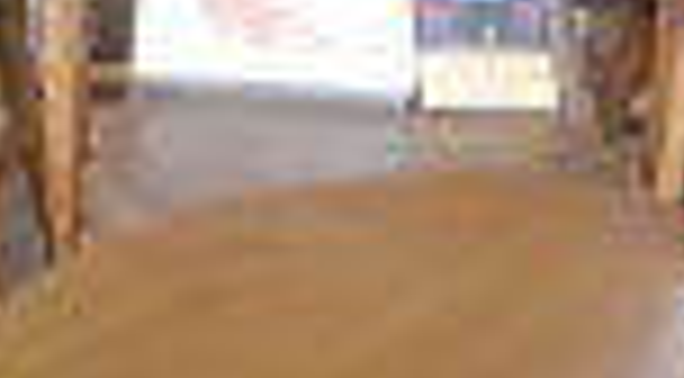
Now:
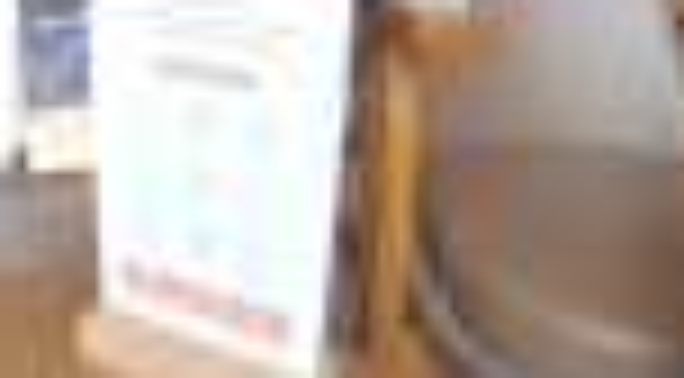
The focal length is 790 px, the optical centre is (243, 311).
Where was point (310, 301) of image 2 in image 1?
out of view
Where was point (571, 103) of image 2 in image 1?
out of view
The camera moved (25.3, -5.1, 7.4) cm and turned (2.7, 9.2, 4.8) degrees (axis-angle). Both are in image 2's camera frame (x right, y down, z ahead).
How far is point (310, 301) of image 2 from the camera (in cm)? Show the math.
In image 1: out of view, so can't triangulate
Depth ≈ 29.0 cm
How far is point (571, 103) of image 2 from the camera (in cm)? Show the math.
In image 1: out of view, so can't triangulate
Depth ≈ 92.5 cm
